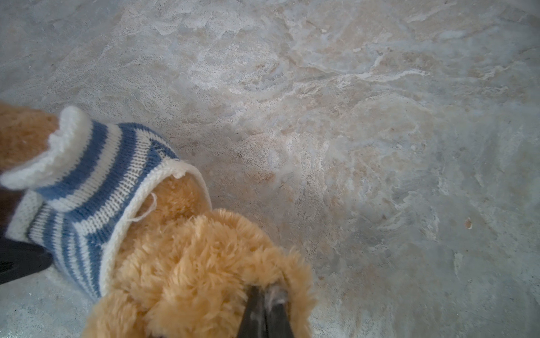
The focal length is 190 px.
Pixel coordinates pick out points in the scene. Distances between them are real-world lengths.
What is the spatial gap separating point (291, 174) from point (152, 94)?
217mm

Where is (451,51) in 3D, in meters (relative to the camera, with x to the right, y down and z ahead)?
(0.252, -0.160, 0.252)

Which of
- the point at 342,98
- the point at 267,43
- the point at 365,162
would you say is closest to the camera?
the point at 365,162

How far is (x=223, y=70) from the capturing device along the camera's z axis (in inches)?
10.47

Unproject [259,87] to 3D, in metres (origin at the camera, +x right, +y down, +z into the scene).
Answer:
(-0.001, -0.119, 0.256)

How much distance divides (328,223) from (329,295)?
6.7cm

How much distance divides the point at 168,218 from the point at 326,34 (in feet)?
0.994

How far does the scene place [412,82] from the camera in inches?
9.64

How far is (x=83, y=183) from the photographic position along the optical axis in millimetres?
111

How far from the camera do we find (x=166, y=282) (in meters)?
0.092

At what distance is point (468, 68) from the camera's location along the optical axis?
245 millimetres

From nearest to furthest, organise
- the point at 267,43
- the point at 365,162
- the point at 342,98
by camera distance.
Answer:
the point at 365,162 < the point at 342,98 < the point at 267,43

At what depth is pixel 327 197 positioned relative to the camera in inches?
8.60

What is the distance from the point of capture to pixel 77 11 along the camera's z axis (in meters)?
0.308

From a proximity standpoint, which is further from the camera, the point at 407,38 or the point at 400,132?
the point at 407,38

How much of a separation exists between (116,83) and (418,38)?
0.423 m

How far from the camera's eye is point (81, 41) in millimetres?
294

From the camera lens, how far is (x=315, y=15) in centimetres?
27.8

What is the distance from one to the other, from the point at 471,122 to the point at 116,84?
0.463 meters

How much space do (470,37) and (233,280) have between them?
40.3cm

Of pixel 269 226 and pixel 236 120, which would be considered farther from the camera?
pixel 236 120

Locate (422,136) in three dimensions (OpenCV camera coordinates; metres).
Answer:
(0.195, -0.051, 0.228)
